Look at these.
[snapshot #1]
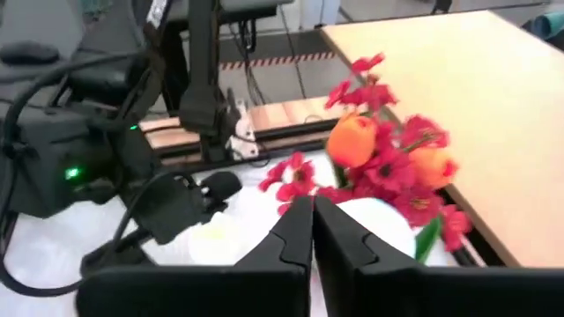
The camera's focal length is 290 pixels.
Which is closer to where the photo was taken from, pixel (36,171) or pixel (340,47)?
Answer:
pixel (36,171)
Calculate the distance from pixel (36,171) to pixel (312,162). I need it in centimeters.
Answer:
47
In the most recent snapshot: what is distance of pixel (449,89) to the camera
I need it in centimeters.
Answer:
78
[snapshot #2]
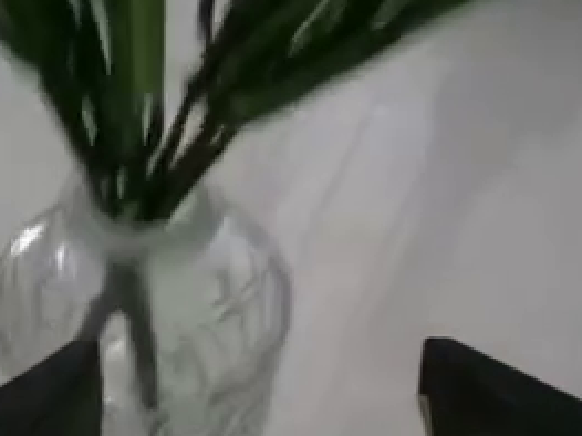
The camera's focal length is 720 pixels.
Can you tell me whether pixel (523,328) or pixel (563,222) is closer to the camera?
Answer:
pixel (523,328)
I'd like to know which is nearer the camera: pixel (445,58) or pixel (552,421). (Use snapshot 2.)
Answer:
pixel (552,421)
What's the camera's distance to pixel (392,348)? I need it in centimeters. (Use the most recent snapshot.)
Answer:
28
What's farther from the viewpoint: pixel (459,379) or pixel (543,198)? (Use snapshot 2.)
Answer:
pixel (543,198)
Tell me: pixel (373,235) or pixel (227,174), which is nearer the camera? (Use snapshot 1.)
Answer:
pixel (373,235)
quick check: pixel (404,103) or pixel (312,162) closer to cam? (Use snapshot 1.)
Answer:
pixel (312,162)
